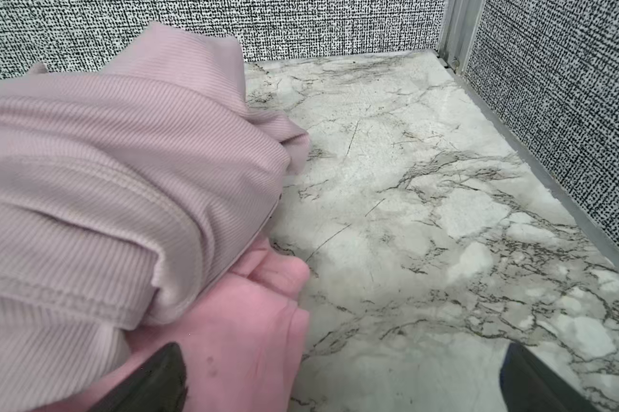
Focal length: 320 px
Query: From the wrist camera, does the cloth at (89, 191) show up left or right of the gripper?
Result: left
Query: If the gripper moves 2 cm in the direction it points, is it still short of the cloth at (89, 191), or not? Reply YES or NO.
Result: YES.
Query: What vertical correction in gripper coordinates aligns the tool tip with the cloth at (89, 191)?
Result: Up by 3.2 cm.
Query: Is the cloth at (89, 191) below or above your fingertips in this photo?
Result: Above.
